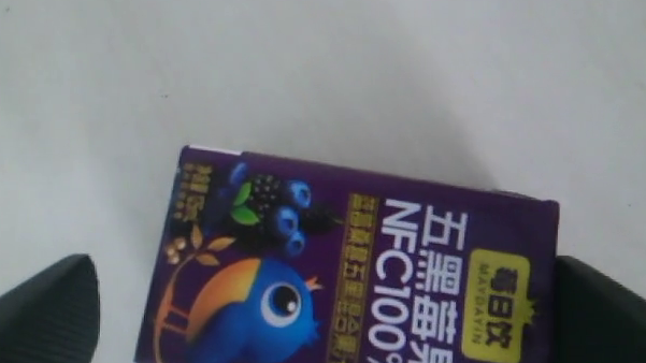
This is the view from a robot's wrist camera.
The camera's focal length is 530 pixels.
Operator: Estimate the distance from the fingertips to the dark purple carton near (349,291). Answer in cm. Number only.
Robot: 0.8
